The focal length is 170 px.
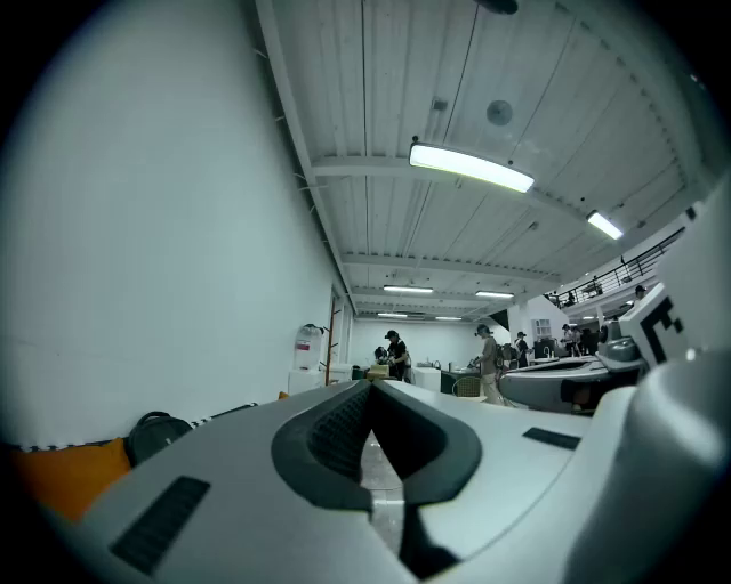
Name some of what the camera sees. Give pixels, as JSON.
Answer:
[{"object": "bag", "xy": [154, 435]}]

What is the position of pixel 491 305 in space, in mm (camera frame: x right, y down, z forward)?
(4083, 384, 4994)

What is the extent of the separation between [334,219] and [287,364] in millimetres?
2149

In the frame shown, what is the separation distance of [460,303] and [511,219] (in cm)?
357.0

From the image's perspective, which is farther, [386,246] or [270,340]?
[386,246]

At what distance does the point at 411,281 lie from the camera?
177.86 inches

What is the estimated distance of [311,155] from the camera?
1507 millimetres

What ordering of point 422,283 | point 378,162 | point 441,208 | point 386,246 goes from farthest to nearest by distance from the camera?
point 422,283 → point 386,246 → point 441,208 → point 378,162

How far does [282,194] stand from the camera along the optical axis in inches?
56.51

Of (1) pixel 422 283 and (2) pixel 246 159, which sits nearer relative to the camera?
(2) pixel 246 159

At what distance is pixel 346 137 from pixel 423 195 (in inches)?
45.95

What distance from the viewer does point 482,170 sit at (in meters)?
1.145

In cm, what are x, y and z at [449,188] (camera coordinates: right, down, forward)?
(101.8, -131.5, 185.0)

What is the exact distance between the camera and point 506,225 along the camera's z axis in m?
2.236

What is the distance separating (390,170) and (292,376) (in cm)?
237.2

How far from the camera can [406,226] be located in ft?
8.569

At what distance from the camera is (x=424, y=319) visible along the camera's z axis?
218.66 inches

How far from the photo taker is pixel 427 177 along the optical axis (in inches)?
61.27
